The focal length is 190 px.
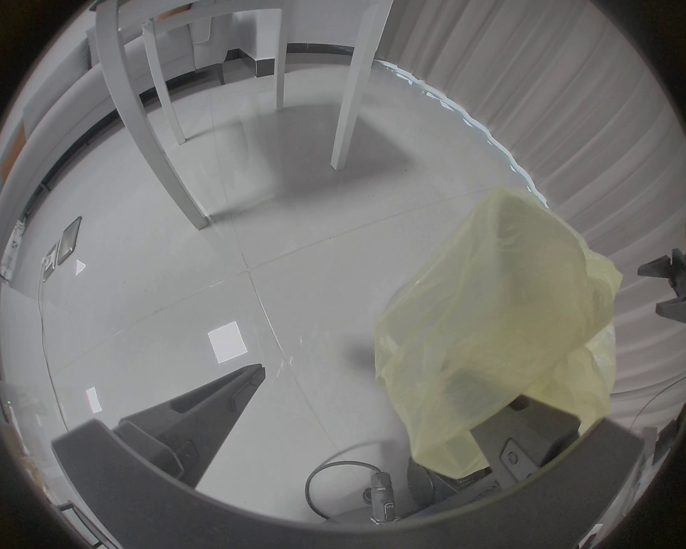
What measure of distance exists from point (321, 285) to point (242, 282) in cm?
13.8

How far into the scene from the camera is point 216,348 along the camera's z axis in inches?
9.77

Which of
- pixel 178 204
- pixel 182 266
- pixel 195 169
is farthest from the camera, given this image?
pixel 195 169

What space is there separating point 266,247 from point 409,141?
608 mm

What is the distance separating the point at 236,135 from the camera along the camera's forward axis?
408 millimetres

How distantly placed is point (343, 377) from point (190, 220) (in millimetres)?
387

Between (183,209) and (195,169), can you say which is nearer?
(183,209)

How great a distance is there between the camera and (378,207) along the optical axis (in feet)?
1.31

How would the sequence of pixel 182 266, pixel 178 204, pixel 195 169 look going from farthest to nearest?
pixel 195 169 → pixel 182 266 → pixel 178 204

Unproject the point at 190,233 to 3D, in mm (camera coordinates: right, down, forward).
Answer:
(-305, -84, 297)

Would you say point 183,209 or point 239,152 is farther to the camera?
point 239,152

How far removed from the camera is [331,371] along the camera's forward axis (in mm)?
274

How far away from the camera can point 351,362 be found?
28.5 cm

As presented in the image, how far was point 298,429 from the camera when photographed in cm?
23.3

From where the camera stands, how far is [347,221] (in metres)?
0.37

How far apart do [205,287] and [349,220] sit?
0.30 meters

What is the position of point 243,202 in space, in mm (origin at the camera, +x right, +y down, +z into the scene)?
(-209, -153, 341)

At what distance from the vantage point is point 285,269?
0.31 meters

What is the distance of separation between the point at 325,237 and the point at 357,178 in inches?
7.45

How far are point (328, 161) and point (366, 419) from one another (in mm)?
556

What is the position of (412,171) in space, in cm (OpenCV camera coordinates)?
(19.9, -30.5, 47.9)

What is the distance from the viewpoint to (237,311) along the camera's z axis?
0.28 m
